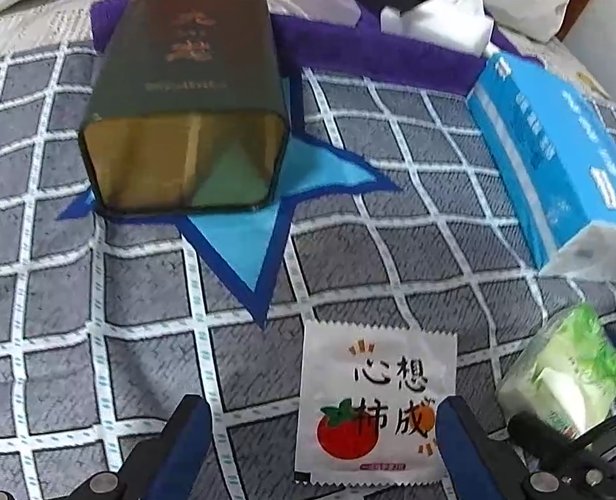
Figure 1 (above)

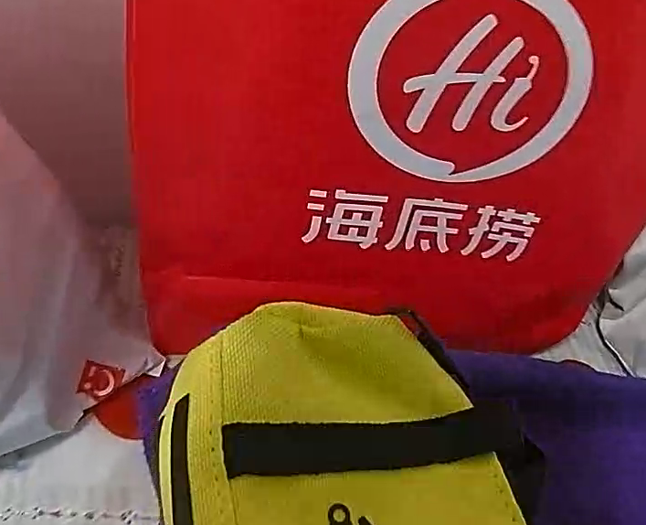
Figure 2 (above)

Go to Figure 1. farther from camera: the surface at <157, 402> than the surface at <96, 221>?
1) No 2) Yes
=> 1
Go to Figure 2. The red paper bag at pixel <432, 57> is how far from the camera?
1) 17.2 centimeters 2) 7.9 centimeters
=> 1
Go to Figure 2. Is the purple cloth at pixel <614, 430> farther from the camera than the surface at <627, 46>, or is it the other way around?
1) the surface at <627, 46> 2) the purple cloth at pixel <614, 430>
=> 2
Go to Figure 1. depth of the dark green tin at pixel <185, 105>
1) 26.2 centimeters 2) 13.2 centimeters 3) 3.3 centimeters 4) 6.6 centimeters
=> 2
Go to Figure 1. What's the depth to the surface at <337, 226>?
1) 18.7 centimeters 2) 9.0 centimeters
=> 1
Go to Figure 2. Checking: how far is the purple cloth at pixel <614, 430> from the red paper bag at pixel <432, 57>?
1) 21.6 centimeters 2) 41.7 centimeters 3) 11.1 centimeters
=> 1
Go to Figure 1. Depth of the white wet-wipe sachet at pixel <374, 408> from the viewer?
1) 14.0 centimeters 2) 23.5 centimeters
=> 1
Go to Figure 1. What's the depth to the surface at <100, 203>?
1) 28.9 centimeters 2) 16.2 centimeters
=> 2
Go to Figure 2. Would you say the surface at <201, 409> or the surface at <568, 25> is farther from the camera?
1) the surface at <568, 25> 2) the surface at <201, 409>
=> 1
